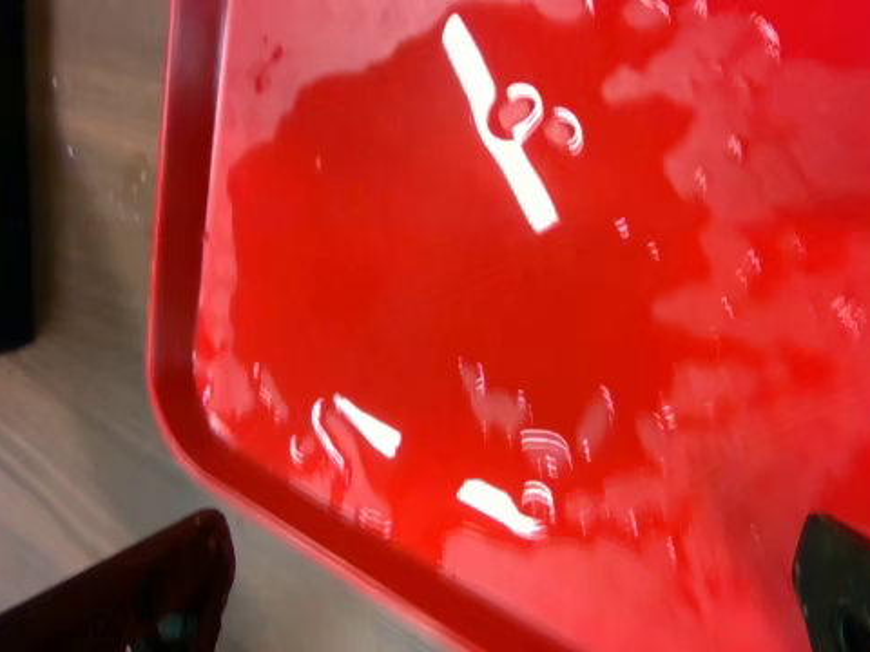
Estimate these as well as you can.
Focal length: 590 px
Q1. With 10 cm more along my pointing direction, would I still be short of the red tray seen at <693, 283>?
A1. no

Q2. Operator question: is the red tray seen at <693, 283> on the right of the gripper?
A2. yes

